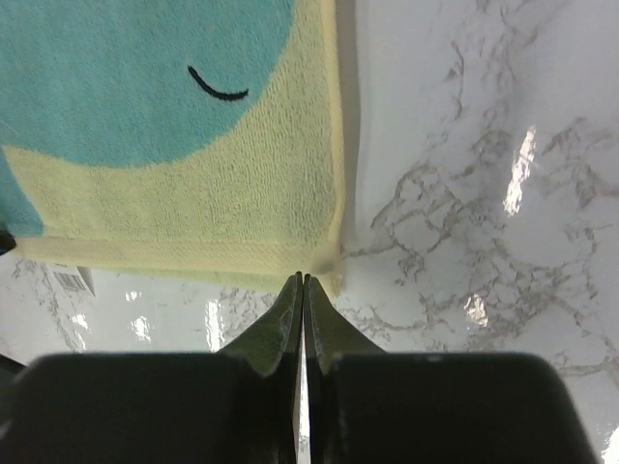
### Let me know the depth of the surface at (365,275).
16.3 cm

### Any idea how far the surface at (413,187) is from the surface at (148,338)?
19.2 cm

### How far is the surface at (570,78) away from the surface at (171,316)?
21.7 cm

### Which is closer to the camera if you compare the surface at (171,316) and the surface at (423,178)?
The surface at (423,178)

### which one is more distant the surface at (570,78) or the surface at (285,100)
The surface at (285,100)

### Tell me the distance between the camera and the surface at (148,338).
24.0 cm

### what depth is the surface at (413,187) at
14.2 cm

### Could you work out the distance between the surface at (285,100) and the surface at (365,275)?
7.9 cm

